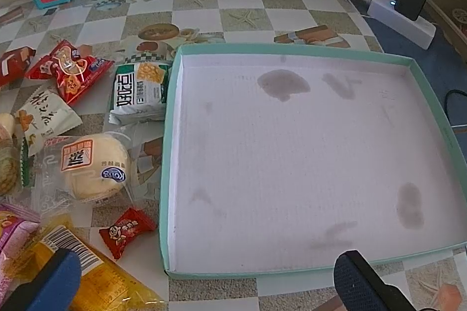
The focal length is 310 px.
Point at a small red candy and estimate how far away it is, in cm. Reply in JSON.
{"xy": [128, 231], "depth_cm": 22.6}
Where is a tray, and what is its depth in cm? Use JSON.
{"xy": [442, 120], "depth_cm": 26.2}
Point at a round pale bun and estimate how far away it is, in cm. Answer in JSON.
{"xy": [96, 172], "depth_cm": 22.4}
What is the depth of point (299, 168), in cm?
26.4
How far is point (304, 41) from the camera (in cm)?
35.7
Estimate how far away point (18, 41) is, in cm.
39.5
